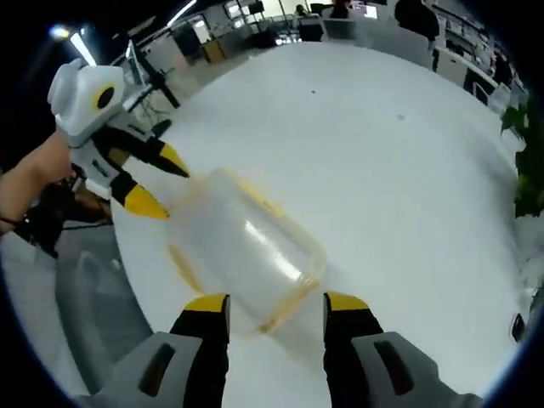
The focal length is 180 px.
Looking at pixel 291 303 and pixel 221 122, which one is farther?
pixel 221 122

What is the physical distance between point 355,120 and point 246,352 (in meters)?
0.414

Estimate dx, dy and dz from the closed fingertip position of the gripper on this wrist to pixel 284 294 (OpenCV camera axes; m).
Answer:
(0.001, 0.045, 0.067)

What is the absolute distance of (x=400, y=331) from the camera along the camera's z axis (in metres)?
0.135

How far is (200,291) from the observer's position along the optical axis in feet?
0.717

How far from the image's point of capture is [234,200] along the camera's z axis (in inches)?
10.64

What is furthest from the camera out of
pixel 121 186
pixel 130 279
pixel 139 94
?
pixel 139 94

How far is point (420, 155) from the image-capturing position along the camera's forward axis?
22.4cm

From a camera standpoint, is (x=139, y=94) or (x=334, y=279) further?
(x=139, y=94)

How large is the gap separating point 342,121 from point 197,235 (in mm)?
321

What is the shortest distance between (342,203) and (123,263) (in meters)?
0.443

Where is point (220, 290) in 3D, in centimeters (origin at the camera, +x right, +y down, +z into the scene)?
(-7.1, 10.8, 21.4)

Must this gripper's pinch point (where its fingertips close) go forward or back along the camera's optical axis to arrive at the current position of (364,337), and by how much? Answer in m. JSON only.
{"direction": "back", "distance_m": 0.074}

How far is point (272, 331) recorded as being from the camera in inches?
7.03

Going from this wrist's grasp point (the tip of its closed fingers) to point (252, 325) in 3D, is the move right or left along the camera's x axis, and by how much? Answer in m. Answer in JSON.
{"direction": "left", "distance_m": 0.038}

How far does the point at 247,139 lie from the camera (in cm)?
32.7

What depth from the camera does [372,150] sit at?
0.250 m

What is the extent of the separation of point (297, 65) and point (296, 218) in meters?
0.558

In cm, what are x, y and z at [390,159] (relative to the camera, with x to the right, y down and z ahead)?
(18.5, -7.9, 23.5)

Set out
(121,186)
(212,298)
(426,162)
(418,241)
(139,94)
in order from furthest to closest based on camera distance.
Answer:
(139,94), (426,162), (418,241), (121,186), (212,298)

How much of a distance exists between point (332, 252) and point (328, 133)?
20.5 cm

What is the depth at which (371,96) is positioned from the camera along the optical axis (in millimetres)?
315

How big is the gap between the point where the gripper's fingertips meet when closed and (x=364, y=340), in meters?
0.081

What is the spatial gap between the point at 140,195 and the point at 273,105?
1.127ft

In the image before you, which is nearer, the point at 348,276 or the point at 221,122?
the point at 348,276

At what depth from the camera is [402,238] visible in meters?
0.185

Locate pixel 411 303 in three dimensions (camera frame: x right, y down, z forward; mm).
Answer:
(166, 114, 147)
